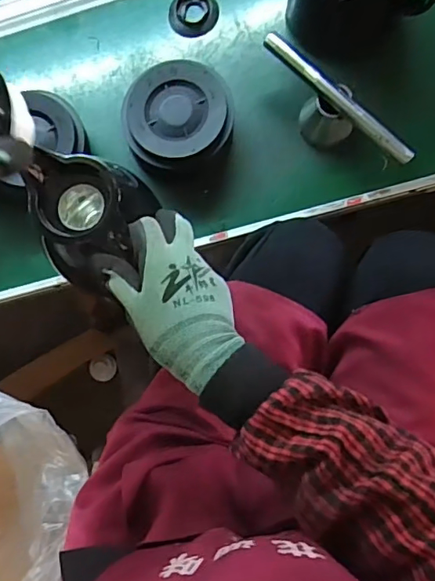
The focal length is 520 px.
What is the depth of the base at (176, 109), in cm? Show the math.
Edge pixels: (176, 59), (176, 173)
True size ~ 12.8 cm
Size in pixels = 173 - 59 = 114 px
Depth = focal length * true size / size in pixels = 520 * 12.8 / 114 = 58.4 cm
